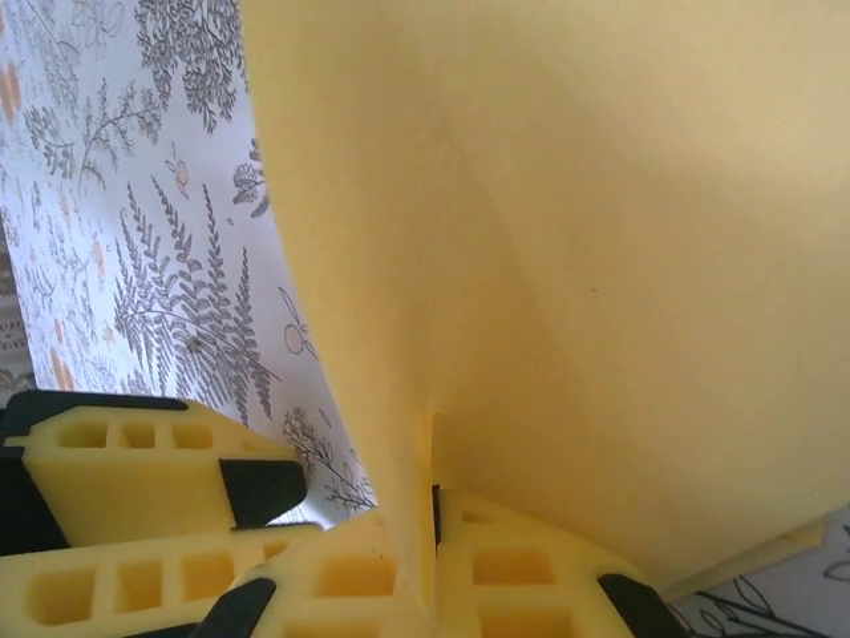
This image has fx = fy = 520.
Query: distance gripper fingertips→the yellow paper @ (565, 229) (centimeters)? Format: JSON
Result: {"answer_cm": 5.6}
